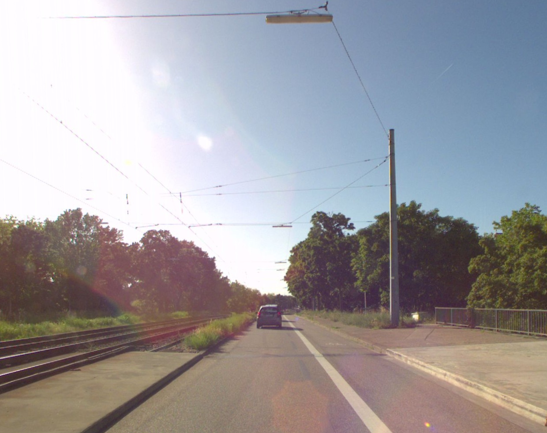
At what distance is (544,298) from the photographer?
17.6 m

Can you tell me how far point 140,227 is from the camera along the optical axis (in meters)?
24.8

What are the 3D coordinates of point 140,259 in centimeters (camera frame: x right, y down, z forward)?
(-2064, 661, 6573)

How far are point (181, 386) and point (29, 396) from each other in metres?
2.49

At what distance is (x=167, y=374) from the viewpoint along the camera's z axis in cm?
820

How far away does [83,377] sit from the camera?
24.6 ft

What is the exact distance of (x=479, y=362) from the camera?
912cm

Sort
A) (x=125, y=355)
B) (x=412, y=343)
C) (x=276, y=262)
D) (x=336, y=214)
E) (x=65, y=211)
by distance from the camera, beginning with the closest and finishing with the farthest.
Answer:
(x=125, y=355) → (x=412, y=343) → (x=336, y=214) → (x=65, y=211) → (x=276, y=262)

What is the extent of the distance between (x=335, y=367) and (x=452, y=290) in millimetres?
25920

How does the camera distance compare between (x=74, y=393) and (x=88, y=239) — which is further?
(x=88, y=239)

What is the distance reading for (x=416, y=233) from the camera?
36472mm

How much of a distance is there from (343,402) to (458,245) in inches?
1242

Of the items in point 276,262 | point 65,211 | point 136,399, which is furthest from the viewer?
point 276,262

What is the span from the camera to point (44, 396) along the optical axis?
5971mm

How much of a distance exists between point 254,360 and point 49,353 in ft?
17.8

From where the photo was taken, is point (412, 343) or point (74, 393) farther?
point (412, 343)

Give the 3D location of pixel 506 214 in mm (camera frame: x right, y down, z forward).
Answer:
(25631, 36, 48388)

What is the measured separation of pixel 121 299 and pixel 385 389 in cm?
6085

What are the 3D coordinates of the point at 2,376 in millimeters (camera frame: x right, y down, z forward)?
(-5151, 2959, 7638)

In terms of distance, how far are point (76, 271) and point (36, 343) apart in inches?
1627

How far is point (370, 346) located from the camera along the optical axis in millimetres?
14787

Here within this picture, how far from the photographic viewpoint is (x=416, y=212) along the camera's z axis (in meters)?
36.5
